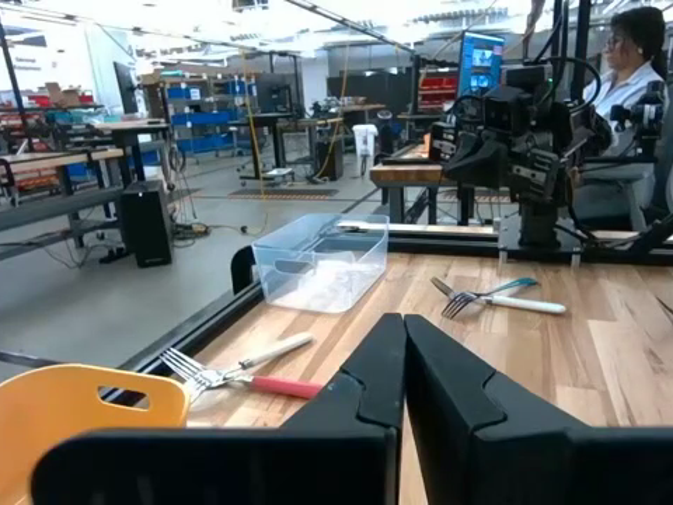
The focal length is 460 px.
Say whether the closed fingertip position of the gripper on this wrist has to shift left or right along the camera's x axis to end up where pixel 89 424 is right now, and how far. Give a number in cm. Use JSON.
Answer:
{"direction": "left", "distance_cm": 19.4}

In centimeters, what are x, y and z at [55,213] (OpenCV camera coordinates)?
(-201.0, -27.6, 336.8)

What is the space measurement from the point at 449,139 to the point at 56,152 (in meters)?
3.831

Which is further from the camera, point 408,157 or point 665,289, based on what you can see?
point 408,157

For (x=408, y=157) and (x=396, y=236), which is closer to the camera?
(x=396, y=236)

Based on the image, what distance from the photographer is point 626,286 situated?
1.904ft

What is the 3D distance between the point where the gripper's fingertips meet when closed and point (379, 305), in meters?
0.483

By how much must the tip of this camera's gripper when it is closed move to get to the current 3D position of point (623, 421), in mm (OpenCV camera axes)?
(211, 114, 235)

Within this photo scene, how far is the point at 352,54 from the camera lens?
5160 mm

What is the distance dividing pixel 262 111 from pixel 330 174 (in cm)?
109.5

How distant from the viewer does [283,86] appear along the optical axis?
211.62 inches

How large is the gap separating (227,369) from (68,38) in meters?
5.332

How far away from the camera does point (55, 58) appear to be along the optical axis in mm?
4638

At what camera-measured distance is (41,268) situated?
11.896 ft

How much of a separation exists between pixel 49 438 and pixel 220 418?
0.400 feet

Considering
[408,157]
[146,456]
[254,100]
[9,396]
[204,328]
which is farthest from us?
[254,100]

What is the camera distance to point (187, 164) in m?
5.834

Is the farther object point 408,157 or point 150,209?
point 150,209

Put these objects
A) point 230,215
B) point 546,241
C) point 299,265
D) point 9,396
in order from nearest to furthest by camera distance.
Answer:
point 9,396 → point 299,265 → point 546,241 → point 230,215

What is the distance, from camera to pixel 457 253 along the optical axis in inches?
29.49

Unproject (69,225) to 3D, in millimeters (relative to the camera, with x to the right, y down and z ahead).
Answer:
(-2226, -228, 3920)

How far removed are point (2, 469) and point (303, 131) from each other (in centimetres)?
576.8

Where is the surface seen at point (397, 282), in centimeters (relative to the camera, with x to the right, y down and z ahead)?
(8.9, 4.3, 65.0)

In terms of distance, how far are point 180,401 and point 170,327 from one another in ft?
7.855

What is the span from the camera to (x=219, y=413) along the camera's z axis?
1.309 feet

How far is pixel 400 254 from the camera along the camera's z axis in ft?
2.530

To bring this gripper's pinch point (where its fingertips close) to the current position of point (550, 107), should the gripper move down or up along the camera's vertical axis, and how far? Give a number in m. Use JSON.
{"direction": "up", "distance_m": 0.217}
